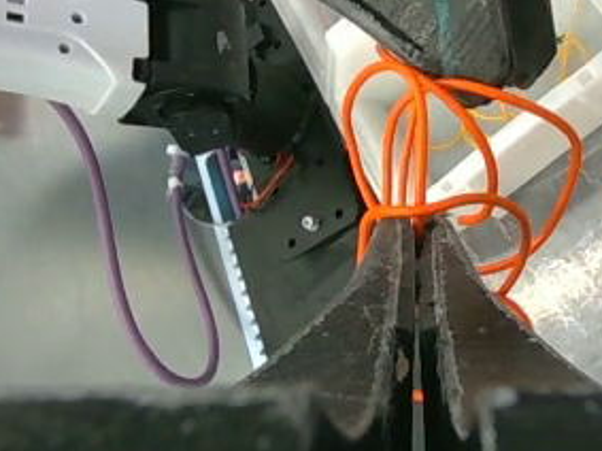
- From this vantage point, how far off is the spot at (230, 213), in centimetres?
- The spot at (230, 213) sits about 60.5 centimetres away.
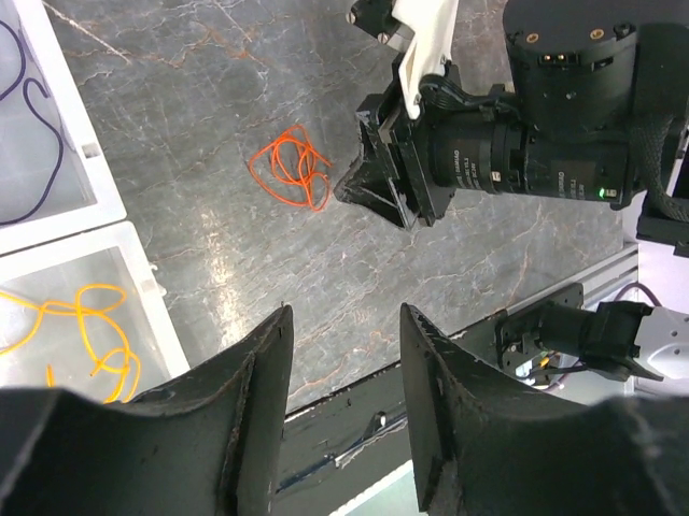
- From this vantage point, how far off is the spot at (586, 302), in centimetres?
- The spot at (586, 302) sits about 65.4 centimetres away.
